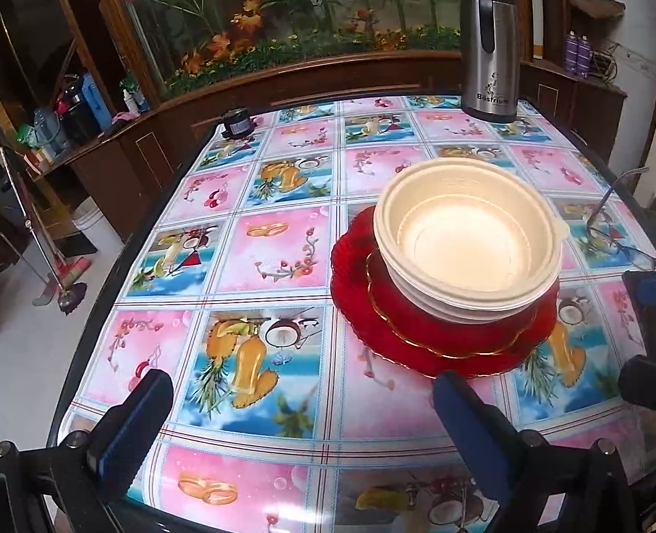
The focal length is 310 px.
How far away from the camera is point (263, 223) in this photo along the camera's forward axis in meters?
0.395

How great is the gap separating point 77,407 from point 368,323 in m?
0.339

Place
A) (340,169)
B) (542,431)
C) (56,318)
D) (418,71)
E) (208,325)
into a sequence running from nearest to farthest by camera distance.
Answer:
(542,431) < (208,325) < (340,169) < (418,71) < (56,318)

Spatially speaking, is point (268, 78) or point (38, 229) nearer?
point (268, 78)

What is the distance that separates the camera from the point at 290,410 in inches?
9.08

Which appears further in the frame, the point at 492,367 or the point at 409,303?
the point at 409,303

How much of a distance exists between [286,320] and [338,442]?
0.127 m

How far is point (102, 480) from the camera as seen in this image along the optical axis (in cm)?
4.8

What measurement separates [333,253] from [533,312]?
7.46 inches

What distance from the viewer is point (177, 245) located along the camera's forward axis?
401 millimetres

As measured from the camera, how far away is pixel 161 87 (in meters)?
1.190

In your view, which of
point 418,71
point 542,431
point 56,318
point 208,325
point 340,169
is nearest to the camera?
point 542,431

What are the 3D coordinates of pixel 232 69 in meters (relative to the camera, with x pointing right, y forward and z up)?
(-0.412, 1.156, 0.902)

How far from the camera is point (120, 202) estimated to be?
1.448 metres

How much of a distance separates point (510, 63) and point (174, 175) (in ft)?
2.325

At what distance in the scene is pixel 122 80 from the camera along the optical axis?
1093 millimetres

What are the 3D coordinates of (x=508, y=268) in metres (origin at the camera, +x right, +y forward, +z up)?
(0.146, 0.220, 0.000)

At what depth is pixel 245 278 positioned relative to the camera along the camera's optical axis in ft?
1.111

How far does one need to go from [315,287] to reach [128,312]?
24.3 centimetres

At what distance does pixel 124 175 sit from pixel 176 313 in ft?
4.709

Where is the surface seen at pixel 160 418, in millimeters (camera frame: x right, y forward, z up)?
(-57, 87, -52)

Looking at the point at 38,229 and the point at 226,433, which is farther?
the point at 38,229

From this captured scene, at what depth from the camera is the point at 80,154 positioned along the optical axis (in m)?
1.169
